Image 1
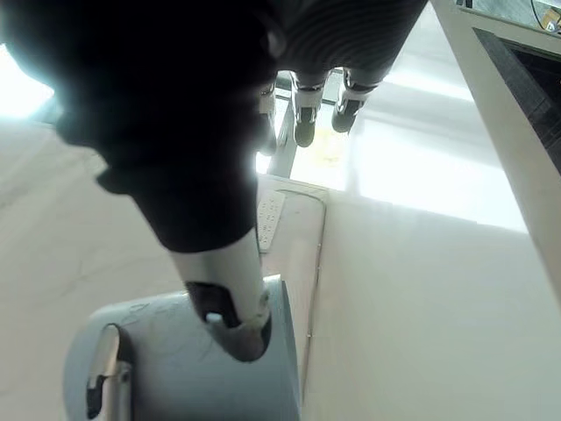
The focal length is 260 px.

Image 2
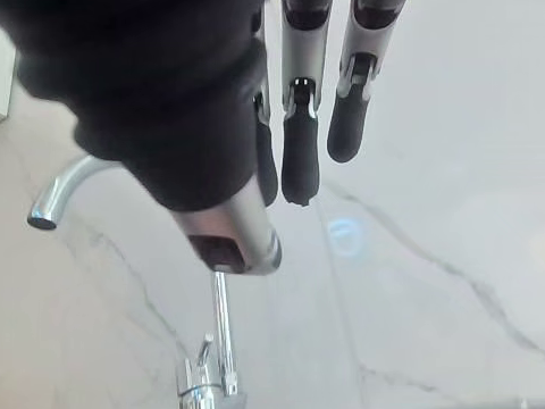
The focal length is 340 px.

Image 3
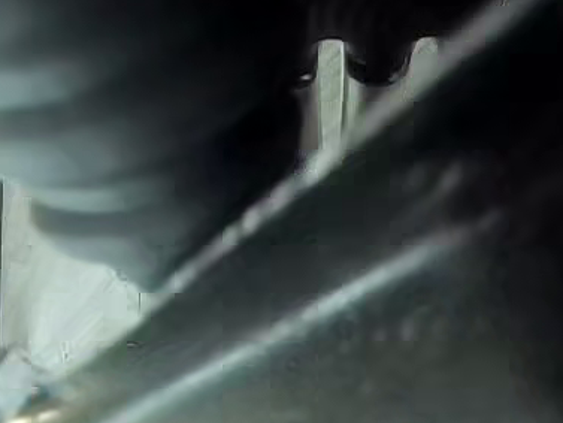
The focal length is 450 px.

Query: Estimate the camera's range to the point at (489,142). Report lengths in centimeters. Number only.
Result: 4.4
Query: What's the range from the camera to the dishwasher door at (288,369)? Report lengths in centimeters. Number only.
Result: 5.4
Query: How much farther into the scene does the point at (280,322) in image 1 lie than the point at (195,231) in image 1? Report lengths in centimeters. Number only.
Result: 3.0
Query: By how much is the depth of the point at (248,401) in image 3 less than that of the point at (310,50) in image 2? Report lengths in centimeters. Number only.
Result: 5.8
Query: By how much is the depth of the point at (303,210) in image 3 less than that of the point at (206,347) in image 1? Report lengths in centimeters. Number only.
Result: 3.4
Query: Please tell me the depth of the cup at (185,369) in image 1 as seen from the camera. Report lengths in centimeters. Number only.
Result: 8.8
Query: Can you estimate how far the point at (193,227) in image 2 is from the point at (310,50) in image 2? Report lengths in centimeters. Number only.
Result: 8.4
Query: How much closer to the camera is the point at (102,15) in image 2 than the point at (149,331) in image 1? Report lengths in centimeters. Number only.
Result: 5.8
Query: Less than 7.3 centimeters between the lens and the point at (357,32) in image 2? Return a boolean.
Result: false
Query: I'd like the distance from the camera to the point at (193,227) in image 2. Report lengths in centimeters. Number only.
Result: 6.1
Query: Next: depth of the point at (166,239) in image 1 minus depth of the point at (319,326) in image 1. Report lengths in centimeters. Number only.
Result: -50.4
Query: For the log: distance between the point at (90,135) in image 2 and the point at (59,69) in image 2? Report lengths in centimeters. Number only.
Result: 0.9
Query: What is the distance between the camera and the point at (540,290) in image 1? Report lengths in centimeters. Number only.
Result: 21.0
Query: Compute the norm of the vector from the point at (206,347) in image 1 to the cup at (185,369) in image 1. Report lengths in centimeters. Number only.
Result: 0.9
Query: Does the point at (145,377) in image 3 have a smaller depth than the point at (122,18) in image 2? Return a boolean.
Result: false
